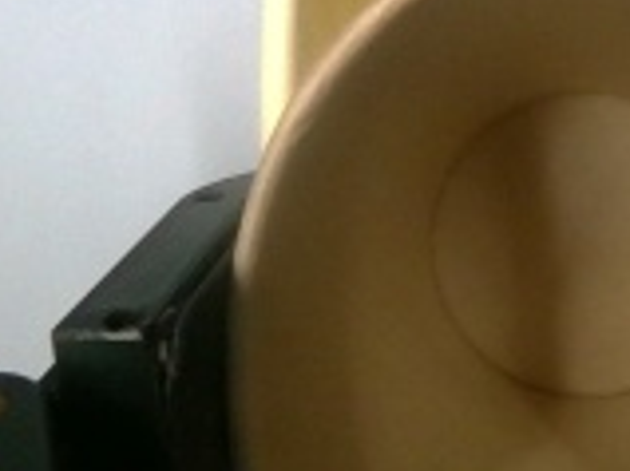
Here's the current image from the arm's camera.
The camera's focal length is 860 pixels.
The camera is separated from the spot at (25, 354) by 37.6 centimeters.
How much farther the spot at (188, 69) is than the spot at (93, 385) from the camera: 28.3 centimeters.
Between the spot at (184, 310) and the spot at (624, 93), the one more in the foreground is the spot at (184, 310).
